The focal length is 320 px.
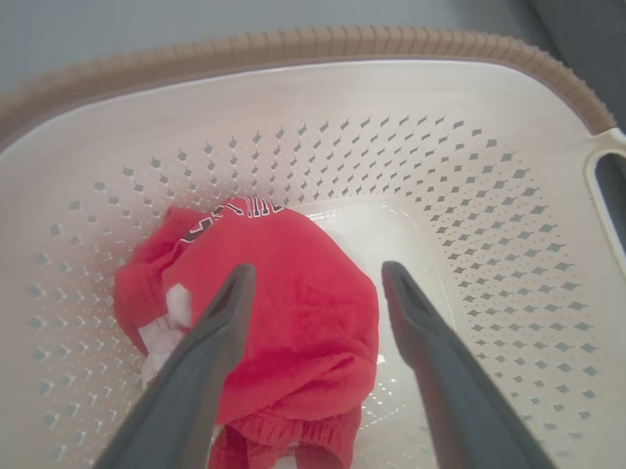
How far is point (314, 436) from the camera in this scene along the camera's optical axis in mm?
184

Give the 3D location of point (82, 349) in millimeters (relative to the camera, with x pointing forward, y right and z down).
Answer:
(148, -109, 54)

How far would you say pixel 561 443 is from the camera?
16.3 cm

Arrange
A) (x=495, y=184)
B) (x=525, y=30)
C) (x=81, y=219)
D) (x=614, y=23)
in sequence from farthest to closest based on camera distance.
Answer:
(x=525, y=30) → (x=614, y=23) → (x=495, y=184) → (x=81, y=219)

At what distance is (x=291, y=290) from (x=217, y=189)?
0.077 meters

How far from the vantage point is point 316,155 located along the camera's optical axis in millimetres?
203

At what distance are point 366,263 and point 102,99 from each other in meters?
0.210

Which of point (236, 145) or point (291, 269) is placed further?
point (291, 269)

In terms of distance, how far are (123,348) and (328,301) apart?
0.125 metres

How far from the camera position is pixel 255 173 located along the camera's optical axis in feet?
0.654

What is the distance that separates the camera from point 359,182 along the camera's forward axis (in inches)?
9.91

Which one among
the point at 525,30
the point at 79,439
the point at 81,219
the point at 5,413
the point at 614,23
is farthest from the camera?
the point at 525,30

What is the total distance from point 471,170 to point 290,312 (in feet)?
0.520

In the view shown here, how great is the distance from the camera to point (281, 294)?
185 millimetres

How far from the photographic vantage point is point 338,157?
21.3cm

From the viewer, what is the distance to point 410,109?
18.1cm

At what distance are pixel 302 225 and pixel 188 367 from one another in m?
0.131

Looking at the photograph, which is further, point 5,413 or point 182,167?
point 182,167

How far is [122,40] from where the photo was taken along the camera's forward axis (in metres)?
0.282

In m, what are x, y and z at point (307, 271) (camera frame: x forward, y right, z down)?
(0.196, -0.003, 0.023)

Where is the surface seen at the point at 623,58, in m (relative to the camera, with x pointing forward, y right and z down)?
(0.276, 0.290, -0.166)

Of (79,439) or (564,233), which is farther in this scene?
(564,233)

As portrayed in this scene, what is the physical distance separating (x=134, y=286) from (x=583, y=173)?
0.261 metres
